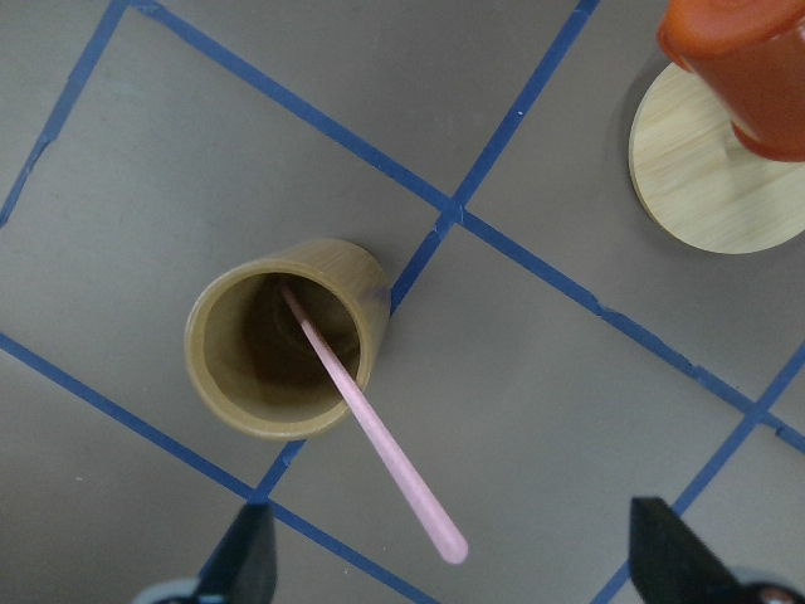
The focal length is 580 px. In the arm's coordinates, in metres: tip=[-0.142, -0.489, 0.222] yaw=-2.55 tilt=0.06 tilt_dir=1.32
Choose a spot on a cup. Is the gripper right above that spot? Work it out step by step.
Cup: pixel (255, 370)
Where the gripper would land: (439, 347)
Offset right in the picture ~ -0.098 m
Offset up in the picture ~ 0.003 m
Picture right, in the arm's axes = (cos(yaw), sin(yaw)) = (cos(-2.55), sin(-2.55)) = (-0.830, -0.558)
Picture up, in the arm's axes = (-sin(yaw), cos(yaw)) = (0.558, -0.830)
Move = offset right * picture right + offset up * picture up = -0.098 * (-0.830, -0.558) + 0.003 * (0.558, -0.830) = (0.083, 0.052) m
Goal = tip + move = (-0.142, -0.489) + (0.083, 0.052) = (-0.059, -0.437) m
Distance to move = sqrt(0.083**2 + 0.052**2) = 0.098 m
Lined up (within 0.02 m)? 0.098 >= 0.02, so no
